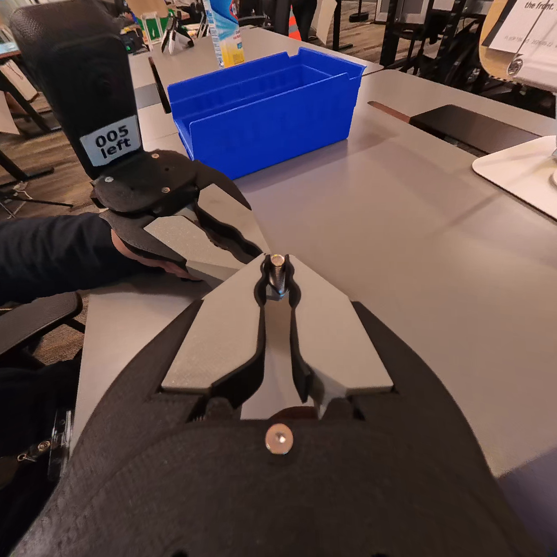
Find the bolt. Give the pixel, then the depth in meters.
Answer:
(277, 276), 0.141 meters

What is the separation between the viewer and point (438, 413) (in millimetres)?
58

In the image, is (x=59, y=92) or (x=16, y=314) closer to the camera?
(x=59, y=92)

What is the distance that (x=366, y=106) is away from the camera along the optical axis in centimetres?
50.9

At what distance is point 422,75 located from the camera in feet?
7.176

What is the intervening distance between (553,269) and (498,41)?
0.247 metres

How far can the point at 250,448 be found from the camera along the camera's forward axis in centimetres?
4.8

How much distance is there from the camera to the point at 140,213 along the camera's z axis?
0.164 m

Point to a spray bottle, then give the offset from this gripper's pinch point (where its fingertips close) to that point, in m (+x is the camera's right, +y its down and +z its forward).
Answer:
(224,33), offset (-0.152, -0.679, 0.509)

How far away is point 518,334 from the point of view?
20.1 centimetres

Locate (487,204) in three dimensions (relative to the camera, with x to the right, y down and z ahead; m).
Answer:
(0.264, -0.093, 0.295)

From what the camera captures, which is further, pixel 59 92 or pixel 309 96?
pixel 309 96

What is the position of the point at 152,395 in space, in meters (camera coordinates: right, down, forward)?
(-0.033, 0.031, 0.062)

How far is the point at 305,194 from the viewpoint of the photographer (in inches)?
13.98

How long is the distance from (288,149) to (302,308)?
1.276 feet

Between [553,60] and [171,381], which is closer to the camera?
[171,381]

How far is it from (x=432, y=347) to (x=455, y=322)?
0.036 metres

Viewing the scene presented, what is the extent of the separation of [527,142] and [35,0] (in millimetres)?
6165

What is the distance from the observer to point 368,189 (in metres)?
0.343
